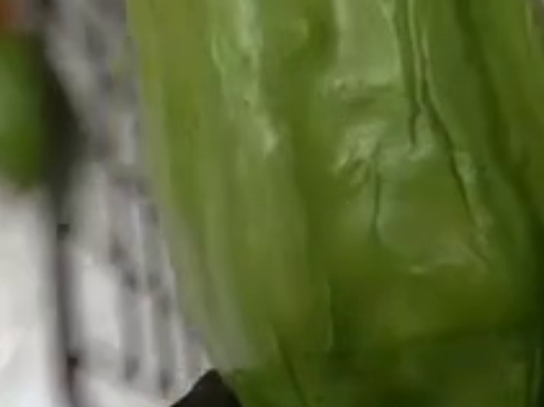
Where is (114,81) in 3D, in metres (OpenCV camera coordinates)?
(-0.059, -0.046, 0.326)

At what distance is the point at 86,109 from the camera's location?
12.65 inches

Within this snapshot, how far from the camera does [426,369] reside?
0.250ft

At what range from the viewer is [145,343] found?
0.956 ft

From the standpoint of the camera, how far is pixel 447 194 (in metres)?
0.073

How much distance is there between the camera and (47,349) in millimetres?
290

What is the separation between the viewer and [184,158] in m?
0.086

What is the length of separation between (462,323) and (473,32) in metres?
0.026

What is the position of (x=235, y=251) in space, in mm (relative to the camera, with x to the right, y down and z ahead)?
(-3, 5, 81)

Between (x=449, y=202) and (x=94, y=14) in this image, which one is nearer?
(x=449, y=202)

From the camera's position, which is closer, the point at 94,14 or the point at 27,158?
the point at 27,158

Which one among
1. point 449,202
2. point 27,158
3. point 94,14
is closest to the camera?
point 449,202

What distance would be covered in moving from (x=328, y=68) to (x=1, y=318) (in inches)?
9.67

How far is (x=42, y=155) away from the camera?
11.13 inches

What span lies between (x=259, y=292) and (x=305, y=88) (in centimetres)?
2.0

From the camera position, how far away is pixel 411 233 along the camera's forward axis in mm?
74

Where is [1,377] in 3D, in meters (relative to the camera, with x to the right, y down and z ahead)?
(-0.091, 0.059, 0.286)

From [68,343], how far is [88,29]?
12.3 centimetres

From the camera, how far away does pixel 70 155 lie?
0.314 m

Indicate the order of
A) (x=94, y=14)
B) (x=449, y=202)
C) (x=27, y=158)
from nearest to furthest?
1. (x=449, y=202)
2. (x=27, y=158)
3. (x=94, y=14)

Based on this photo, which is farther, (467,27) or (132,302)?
(132,302)
